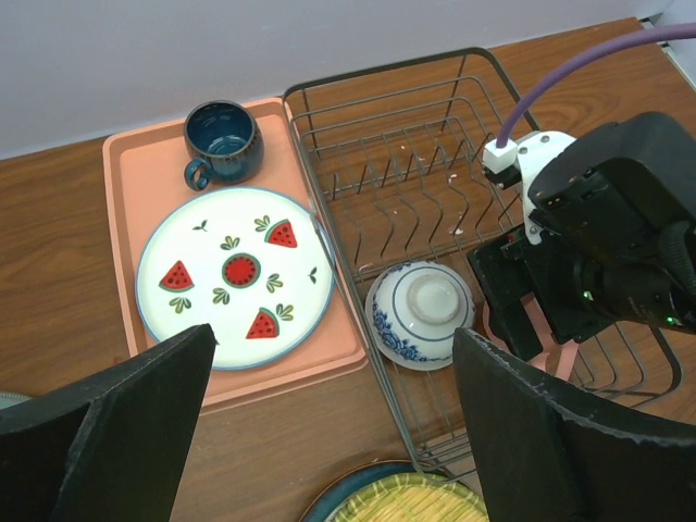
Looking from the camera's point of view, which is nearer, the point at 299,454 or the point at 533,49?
the point at 299,454

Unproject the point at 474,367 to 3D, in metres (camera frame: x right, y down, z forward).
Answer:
(0.034, 0.029, 0.121)

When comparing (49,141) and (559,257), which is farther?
(49,141)

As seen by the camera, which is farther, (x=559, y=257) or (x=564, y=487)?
(x=559, y=257)

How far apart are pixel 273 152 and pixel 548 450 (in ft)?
1.64

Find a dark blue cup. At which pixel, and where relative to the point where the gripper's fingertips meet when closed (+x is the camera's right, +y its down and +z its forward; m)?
[221, 135], offset (-0.150, -0.177, 0.351)

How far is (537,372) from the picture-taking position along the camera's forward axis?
10.1 centimetres

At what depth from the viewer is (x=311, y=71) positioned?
1.862 feet

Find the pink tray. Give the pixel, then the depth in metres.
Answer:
(125, 185), 0.495 metres

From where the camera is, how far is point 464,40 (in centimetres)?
61.4

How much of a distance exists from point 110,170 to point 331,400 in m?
0.36

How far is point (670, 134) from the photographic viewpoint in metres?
0.19

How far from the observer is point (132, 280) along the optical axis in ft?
1.46

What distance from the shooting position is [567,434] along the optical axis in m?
0.07

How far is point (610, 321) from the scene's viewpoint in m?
0.31

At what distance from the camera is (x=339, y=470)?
417 mm

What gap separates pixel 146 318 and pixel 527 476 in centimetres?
41.6

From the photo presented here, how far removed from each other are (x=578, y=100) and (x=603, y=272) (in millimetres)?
483

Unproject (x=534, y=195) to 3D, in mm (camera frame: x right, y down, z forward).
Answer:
(99, -38, 232)
